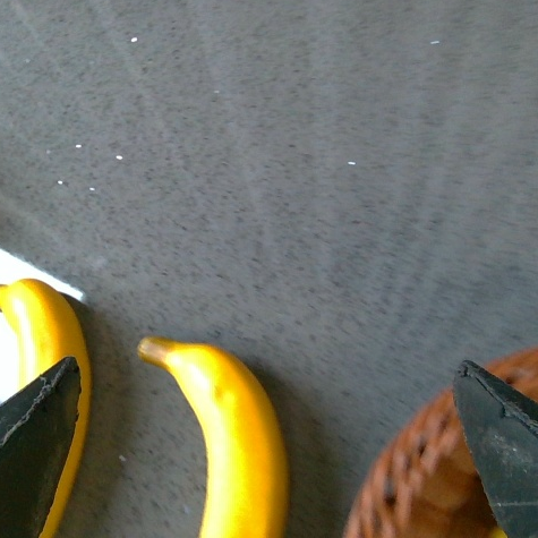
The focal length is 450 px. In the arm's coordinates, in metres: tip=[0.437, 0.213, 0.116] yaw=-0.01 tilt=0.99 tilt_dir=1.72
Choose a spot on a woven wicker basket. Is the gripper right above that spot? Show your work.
Woven wicker basket: pixel (423, 492)
Going straight down, the gripper lands at: (311, 438)
Offset right in the image ≈ 0.042 m
Offset up in the image ≈ -0.026 m
Image right, in the arm's axes = (cos(yaw), sin(yaw)) = (cos(-0.01), sin(-0.01)) = (1.000, -0.010)
Image up, in the arm's axes = (-sin(yaw), cos(yaw)) = (0.010, 1.000)
Move = offset right · image right + offset up · image up = 0.042 · (1.000, -0.010) + (-0.026) · (0.010, 1.000) = (0.042, -0.026) m
Goal = tip + move = (0.437, 0.213) + (0.042, -0.026) = (0.479, 0.187) m
Length of the move = √(0.042² + (-0.026)²) = 0.049 m
Lined up (within 0.02 m)? 0.049 ≥ 0.02, so no
